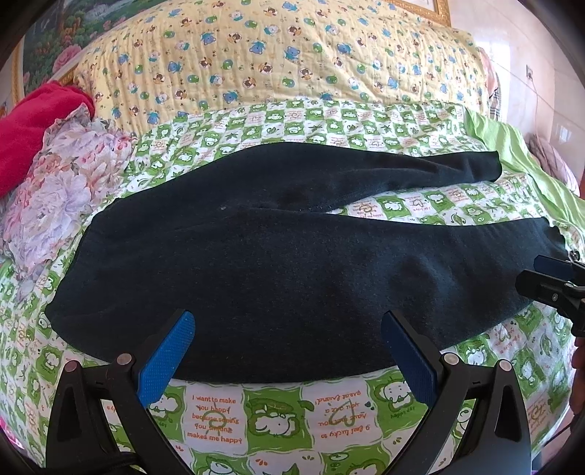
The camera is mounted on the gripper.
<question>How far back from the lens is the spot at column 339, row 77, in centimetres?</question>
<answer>41.6 centimetres</answer>
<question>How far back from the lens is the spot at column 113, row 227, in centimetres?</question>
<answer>22.4 centimetres</answer>
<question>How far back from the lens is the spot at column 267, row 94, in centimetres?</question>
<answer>44.1 centimetres</answer>
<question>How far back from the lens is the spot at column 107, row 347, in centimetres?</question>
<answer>13.1 centimetres</answer>
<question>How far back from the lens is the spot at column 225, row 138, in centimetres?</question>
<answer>38.7 centimetres</answer>
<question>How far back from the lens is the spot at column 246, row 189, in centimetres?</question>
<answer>26.0 centimetres</answer>
